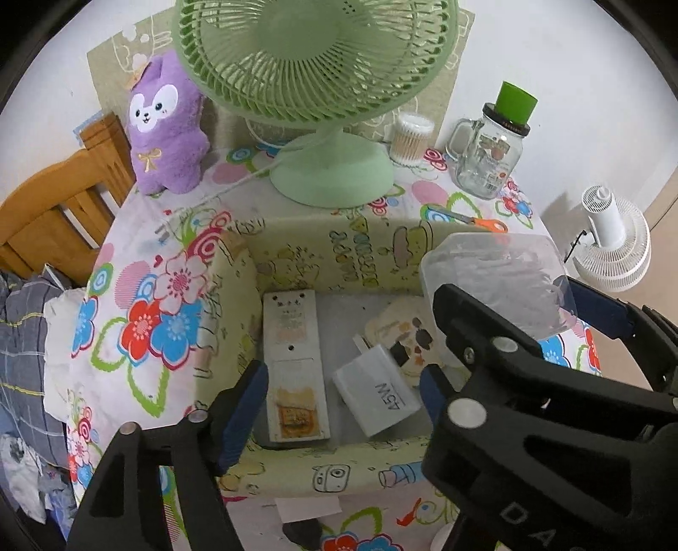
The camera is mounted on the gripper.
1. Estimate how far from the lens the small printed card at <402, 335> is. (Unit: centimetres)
21.4 cm
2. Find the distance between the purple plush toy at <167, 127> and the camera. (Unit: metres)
0.224 m
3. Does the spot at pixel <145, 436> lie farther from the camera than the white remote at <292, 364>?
no
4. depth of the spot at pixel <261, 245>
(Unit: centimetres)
17.1 cm
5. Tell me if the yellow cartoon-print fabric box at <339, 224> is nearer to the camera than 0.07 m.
no
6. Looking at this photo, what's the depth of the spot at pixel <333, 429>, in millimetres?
183 mm
